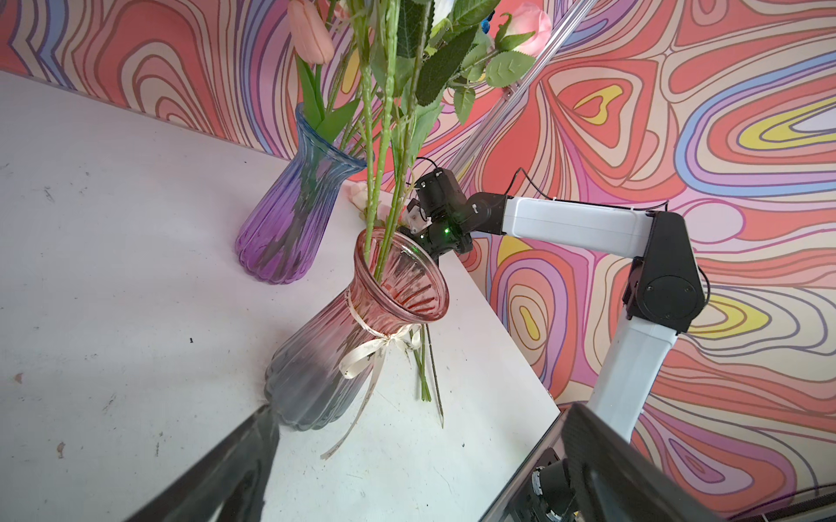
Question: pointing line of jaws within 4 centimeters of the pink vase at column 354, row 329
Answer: No

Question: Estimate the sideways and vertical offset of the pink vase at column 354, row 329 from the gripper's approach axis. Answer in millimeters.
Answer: 56 millimeters left; 80 millimeters down

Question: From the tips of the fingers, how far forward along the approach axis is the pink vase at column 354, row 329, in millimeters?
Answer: 142 millimeters

